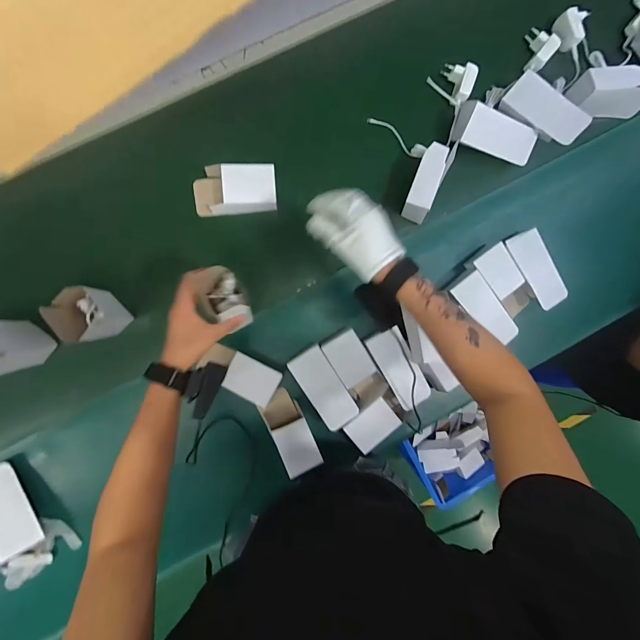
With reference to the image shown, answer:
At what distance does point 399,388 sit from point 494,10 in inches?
35.90

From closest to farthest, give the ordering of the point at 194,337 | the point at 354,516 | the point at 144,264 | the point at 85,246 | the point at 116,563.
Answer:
the point at 116,563 → the point at 194,337 → the point at 354,516 → the point at 85,246 → the point at 144,264

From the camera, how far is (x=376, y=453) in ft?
2.124

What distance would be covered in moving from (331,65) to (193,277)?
53.9 cm

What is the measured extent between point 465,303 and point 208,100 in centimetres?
63.5

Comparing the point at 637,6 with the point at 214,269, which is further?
the point at 637,6

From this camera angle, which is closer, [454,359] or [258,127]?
[454,359]

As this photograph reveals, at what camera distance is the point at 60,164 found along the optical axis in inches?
22.66

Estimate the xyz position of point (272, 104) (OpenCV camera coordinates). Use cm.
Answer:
(-9.8, -44.6, 70.2)

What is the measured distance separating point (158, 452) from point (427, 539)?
38.7cm

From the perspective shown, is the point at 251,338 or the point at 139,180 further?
the point at 139,180

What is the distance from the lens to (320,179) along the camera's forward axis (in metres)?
0.754

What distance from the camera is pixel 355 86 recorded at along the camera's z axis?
676 millimetres

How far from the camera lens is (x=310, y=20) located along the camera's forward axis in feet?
2.025

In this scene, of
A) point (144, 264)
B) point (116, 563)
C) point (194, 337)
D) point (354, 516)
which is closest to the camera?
point (116, 563)

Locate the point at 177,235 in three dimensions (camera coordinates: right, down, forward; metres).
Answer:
(-0.308, -0.182, 0.734)

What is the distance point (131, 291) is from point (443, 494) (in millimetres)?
1037

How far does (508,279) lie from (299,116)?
0.534 m

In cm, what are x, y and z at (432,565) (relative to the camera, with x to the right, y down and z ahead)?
(15.5, 33.6, 46.7)

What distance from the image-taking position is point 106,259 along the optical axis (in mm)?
663

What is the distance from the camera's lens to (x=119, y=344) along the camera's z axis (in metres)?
0.695

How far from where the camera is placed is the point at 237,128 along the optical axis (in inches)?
27.93

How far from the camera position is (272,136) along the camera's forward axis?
72.8cm
